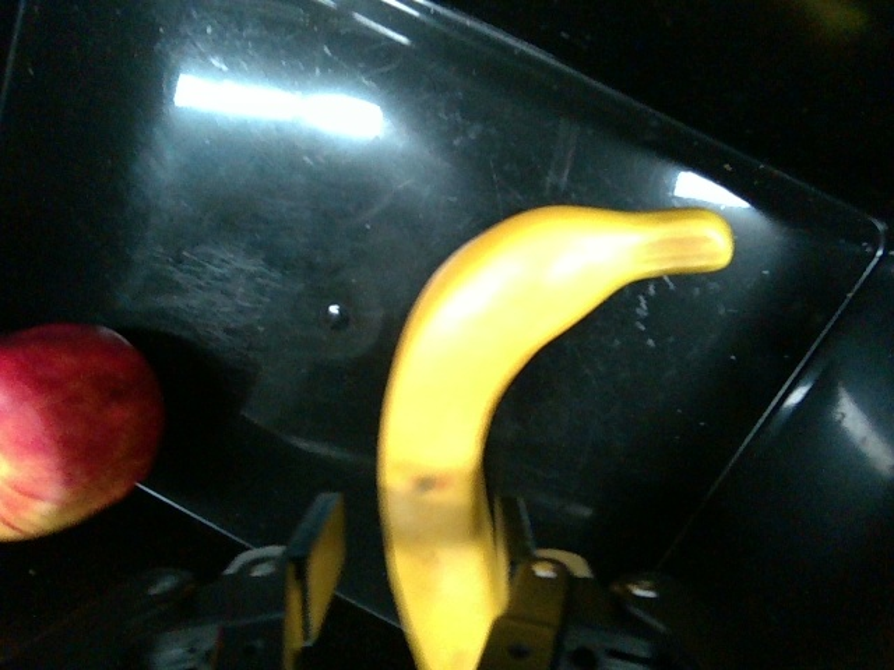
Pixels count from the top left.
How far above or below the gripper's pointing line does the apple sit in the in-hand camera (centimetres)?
4.1 centimeters up
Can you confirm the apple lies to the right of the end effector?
no
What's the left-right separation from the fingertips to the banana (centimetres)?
3.1 centimeters to the right
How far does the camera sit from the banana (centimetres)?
approximately 14.2 centimeters
